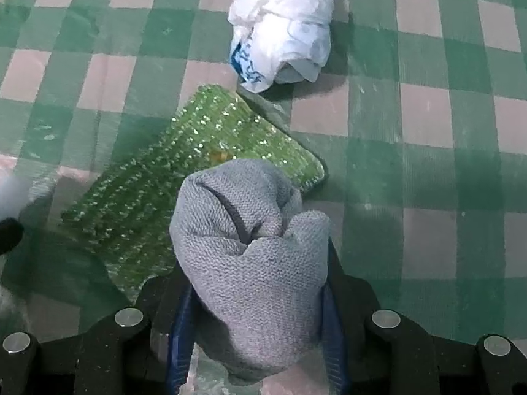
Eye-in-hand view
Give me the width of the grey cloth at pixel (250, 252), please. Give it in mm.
34 mm.
